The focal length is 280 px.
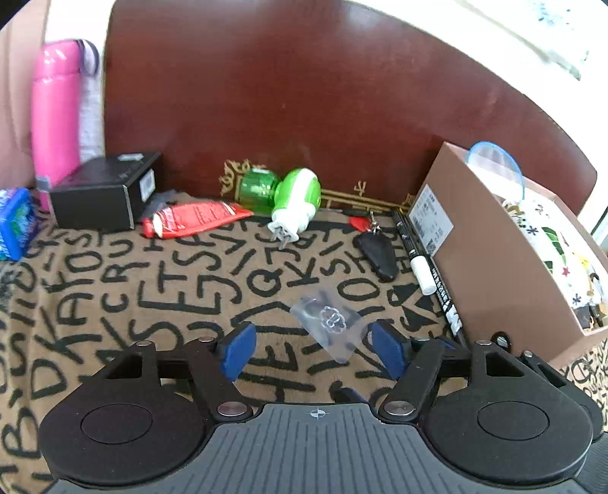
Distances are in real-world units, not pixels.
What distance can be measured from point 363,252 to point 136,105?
294 mm

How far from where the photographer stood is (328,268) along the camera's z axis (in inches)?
10.41

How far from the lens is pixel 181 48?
0.20 meters

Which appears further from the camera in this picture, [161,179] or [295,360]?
[161,179]

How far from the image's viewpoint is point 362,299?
248 millimetres

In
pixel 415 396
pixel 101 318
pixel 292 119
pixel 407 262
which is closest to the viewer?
pixel 415 396

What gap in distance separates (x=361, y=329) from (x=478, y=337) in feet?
0.38

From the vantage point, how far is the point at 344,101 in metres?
0.27

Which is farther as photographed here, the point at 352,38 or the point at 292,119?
the point at 292,119

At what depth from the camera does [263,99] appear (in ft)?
0.83

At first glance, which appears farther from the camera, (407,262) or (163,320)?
(407,262)

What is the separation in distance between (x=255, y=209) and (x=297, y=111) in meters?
0.11

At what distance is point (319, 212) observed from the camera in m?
0.33

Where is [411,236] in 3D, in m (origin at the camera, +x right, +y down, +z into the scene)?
(0.111, -0.025, 0.316)

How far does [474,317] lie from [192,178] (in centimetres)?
33.4

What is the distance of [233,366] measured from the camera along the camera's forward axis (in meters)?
0.10

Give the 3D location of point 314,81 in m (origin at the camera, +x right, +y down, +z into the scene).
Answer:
(-0.001, -0.178, 0.247)

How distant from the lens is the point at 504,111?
0.902ft

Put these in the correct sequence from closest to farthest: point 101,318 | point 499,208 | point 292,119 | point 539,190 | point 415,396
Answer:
point 415,396 → point 101,318 → point 499,208 → point 292,119 → point 539,190

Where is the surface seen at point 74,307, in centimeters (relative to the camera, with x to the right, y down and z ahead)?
(-18.4, 3.7, 15.6)

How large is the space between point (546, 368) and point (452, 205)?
19.9 cm

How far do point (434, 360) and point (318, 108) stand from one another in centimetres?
26.7

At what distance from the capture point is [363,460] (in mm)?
44
